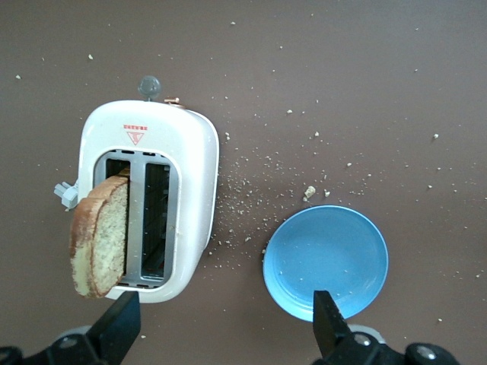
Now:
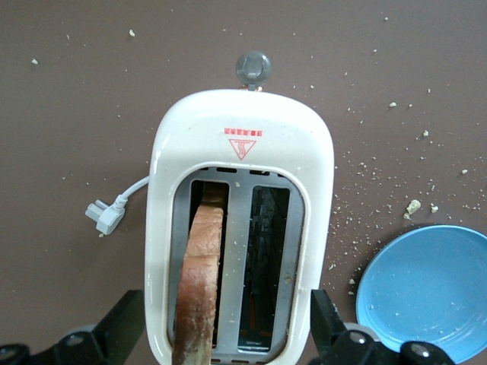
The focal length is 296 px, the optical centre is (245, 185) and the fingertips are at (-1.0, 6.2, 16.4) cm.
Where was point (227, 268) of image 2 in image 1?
[131, 218]
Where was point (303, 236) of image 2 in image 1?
[178, 196]
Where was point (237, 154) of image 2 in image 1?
[133, 141]
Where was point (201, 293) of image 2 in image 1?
[87, 215]
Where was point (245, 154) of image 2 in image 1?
[137, 141]
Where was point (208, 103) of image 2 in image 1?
[114, 108]
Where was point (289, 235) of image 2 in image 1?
[170, 196]
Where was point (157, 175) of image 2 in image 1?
[83, 154]
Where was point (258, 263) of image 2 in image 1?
[161, 220]
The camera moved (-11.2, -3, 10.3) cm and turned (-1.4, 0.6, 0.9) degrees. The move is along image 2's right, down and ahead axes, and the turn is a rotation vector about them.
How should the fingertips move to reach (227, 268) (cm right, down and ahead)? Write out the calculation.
Same point in image 1: (131, 218)
Lens distortion: small
With the camera's turn undone = (131, 218) rotated by (1.4, -0.6, -0.9) degrees = (128, 213)
Disparity in x = 128 - 227 = -99 px
Pixels from centre = 128 - 245 = -117 px
Depth = (focal length * move right - pixels from centre * move ahead) / disparity = (296 * (-11.2) - (-117) * 10.3) / (-99) = (-3315.2 - (-1205.1)) / (-99) = -2110.1 / (-99) = 21.3 cm
Right of the camera = (x - centre x) * depth / focal length = (227 - 245) * 21.3 / 296 = -1.3 cm
Down from the camera = (y - centre y) * depth / focal length = (268 - 185) * 21.3 / 296 = 6.0 cm
Offset = (right, down, depth) - fingertips = (-1.3, 6.0, 21.3) - (-1.0, 6.2, 16.4) = (-0.3, -0.2, 4.9) cm
Would closing now pinch that exact spot? no
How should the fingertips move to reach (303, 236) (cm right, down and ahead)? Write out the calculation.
Same point in image 1: (178, 196)
Lens distortion: small
With the camera's turn undone = (178, 196) rotated by (1.4, -0.6, -0.9) degrees = (175, 190)
Disparity in x = 175 - 303 = -128 px
Pixels from centre = 175 - 245 = -70 px
Depth = (focal length * move right - pixels from centre * move ahead) / disparity = (296 * (-11.2) - (-70) * 10.3) / (-128) = (-3315.2 - (-721)) / (-128) = -2594.2 / (-128) = 20.3 cm
Right of the camera = (x - centre x) * depth / focal length = (303 - 245) * 20.3 / 296 = 4.0 cm
Down from the camera = (y - centre y) * depth / focal length = (236 - 185) * 20.3 / 296 = 3.5 cm
Offset = (right, down, depth) - fingertips = (4.0, 3.5, 20.3) - (-1.0, 6.2, 16.4) = (5.0, -2.7, 3.9) cm
Would closing now pinch that exact spot? no
